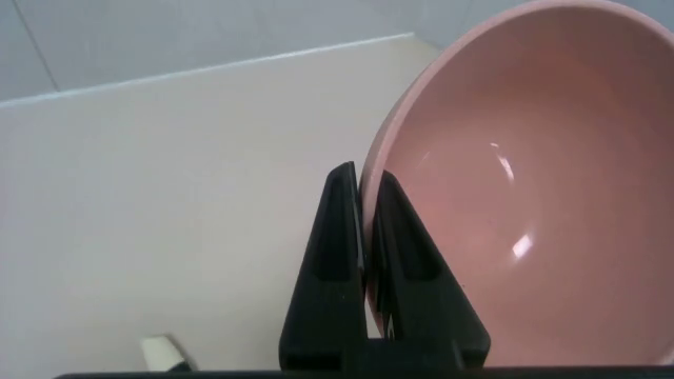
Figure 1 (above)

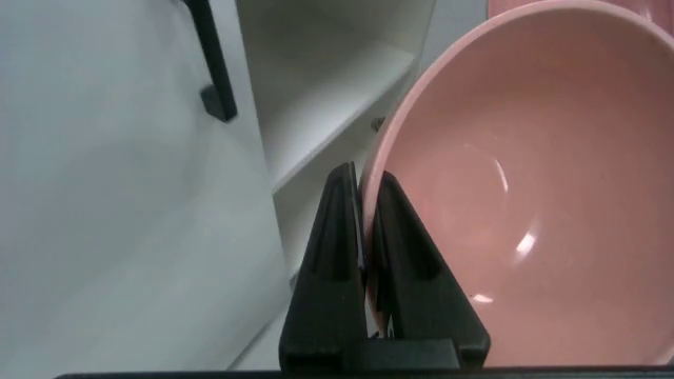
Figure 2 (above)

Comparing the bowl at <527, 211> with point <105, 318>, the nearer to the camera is the bowl at <527, 211>.
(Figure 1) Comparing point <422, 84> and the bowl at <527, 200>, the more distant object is the bowl at <527, 200>.
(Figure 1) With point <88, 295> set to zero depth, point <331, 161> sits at 7.1 inches.
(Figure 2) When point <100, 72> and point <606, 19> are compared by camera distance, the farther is point <100, 72>.
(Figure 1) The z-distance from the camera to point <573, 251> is 6.3 inches.
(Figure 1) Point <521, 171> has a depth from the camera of 6.5 inches.
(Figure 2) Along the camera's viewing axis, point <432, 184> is 6.3 inches out.
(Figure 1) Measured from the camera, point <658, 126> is 5.5 inches away.
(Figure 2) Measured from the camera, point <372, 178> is 4.1 inches away.
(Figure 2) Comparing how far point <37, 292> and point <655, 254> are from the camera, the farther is point <37, 292>.
